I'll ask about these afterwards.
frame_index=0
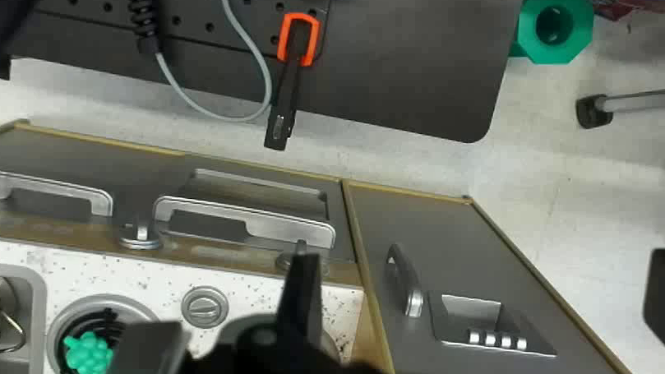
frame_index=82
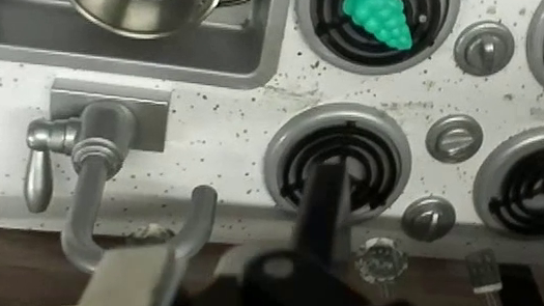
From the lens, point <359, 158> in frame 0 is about 123.5 centimetres away.
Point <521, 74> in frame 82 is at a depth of 63.2 centimetres.
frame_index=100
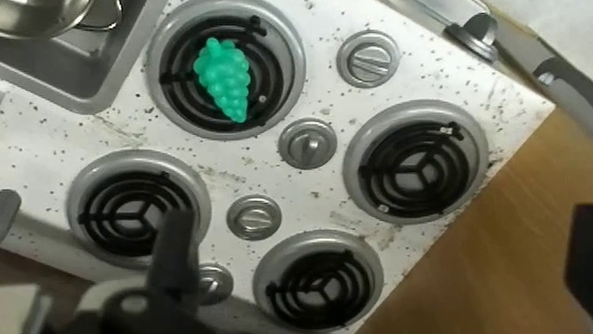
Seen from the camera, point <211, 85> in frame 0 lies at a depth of 49.7 centimetres.
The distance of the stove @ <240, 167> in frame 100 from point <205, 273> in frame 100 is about 12.5 centimetres.
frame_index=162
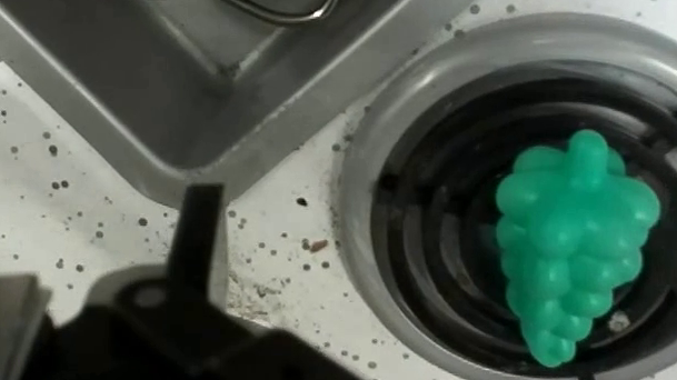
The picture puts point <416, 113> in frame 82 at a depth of 65.8 centimetres.
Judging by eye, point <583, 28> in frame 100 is 121.7 centimetres from the camera.
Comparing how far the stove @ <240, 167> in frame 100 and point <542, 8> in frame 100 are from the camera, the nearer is the stove @ <240, 167> in frame 100.
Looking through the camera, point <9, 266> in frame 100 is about 64.7 centimetres away.
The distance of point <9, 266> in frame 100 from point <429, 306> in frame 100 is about 40.3 centimetres.
